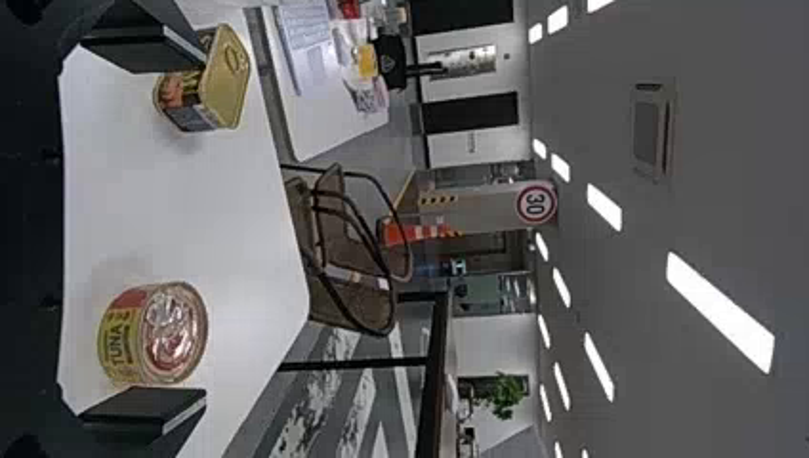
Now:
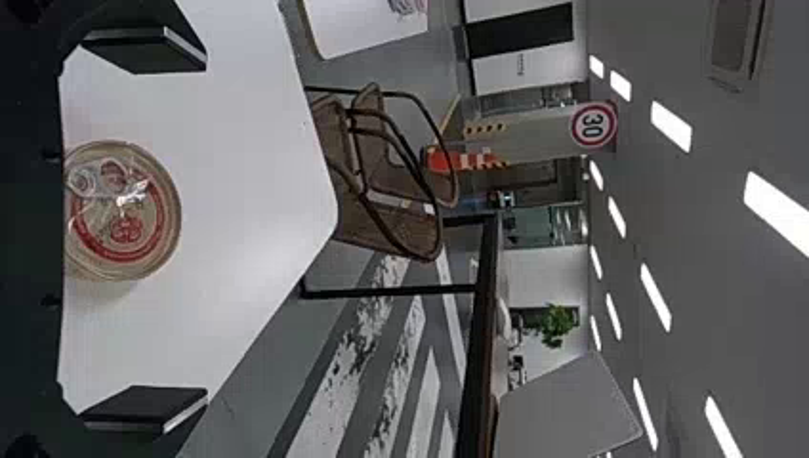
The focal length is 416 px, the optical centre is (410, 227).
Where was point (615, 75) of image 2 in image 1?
[555, 157]
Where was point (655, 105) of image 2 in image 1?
[590, 187]
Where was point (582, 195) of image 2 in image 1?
[529, 265]
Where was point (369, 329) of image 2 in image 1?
[319, 402]
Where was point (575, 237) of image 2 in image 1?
[524, 304]
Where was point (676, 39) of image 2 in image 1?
[604, 132]
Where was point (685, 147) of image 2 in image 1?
[617, 227]
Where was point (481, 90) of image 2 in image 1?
[435, 164]
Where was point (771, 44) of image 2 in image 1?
[677, 147]
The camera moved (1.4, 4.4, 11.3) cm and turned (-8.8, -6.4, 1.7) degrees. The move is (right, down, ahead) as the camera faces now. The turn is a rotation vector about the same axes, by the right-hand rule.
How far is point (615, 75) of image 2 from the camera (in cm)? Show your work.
Same point in image 1: (555, 157)
Lens distortion: small
With the camera's turn undone = (555, 157) rotated by (8.8, 6.4, -1.7) degrees = (613, 78)
Disparity in y = 78 − 75 = 3 px, too small to triangulate
Estimated depth ≈ 639.2 cm
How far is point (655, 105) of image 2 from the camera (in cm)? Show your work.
Same point in image 1: (590, 187)
Lens distortion: small
With the camera's turn undone = (590, 187) rotated by (8.8, 6.4, -1.7) degrees = (652, 110)
Disparity in y = 110 − 105 = 5 px, too small to triangulate
Estimated depth ≈ 481.4 cm
